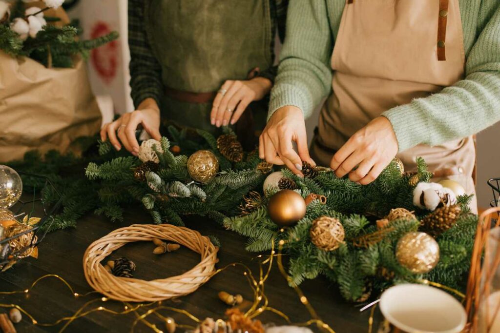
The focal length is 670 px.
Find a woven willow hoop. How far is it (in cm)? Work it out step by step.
Location: (155, 285)
Edges: (83, 269), (216, 258)
Span in pixels = sqrt((216 - 83)^2 + (269 - 258)^2) = 133 px
Physical span ≈ 23.1 cm
Depth = focal length * physical span / span in pixels = 670 * 23.1 / 133 = 116.4 cm
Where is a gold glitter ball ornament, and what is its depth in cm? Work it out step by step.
Location: (418, 252)
Edges: (397, 242), (437, 262)
Span in pixels = sqrt((437 - 397)^2 + (262 - 242)^2) = 45 px
Physical span ≈ 7.3 cm
Depth = focal length * physical span / span in pixels = 670 * 7.3 / 45 = 108.7 cm
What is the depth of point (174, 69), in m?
1.670
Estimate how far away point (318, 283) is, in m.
1.170
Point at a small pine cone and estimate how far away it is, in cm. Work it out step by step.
Location: (441, 220)
Edges: (424, 229), (460, 208)
Span in pixels = sqrt((460 - 424)^2 + (229 - 208)^2) = 42 px
Physical span ≈ 7.3 cm
Depth = focal length * physical span / span in pixels = 670 * 7.3 / 42 = 116.5 cm
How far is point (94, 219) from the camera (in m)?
1.395
